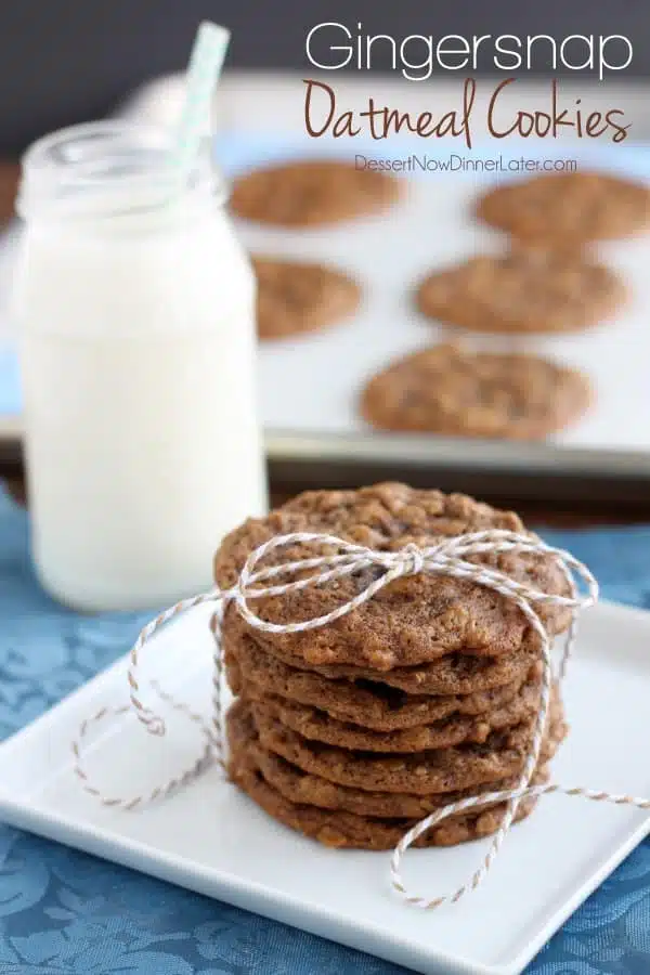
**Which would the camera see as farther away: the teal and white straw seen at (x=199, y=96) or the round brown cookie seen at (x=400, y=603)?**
I'd go with the teal and white straw.

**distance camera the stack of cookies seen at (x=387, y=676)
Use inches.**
Roughly 19.3 in from the viewpoint.

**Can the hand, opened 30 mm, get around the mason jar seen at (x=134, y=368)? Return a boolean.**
False

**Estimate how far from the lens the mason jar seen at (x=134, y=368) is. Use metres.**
0.611 m.

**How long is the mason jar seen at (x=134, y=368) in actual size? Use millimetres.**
Roughly 137 mm at its longest.

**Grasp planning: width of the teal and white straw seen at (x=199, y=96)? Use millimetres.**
My estimate is 7 mm.

